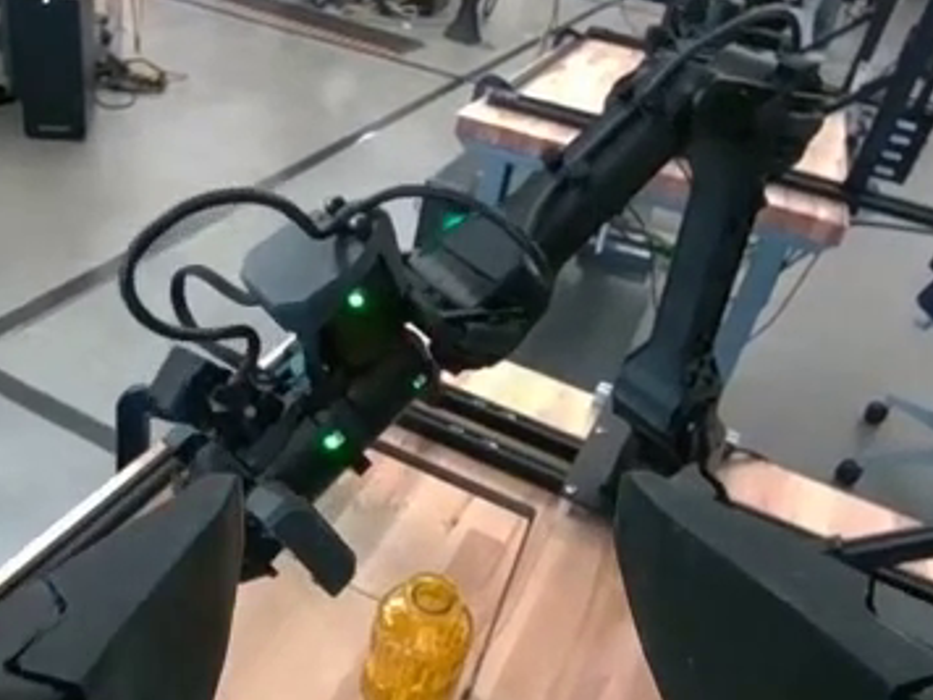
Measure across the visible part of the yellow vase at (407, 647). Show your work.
Real size ≈ 5.7 cm
Endpoints: (372, 639), (464, 662)
Size in the image = √((464 − 372)² + (662 − 639)²) = 95 px
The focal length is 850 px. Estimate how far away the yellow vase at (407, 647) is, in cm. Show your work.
Depth = focal length × real size / size in the image = 850 × 5.7 / 95 = 51.0 cm
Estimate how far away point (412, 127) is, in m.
4.275
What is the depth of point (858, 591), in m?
0.073
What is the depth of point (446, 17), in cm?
601.5
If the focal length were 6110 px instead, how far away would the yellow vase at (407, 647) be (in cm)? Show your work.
Depth = focal length × real size / size in the image = 6110 × 5.7 / 95 = 366.6 cm
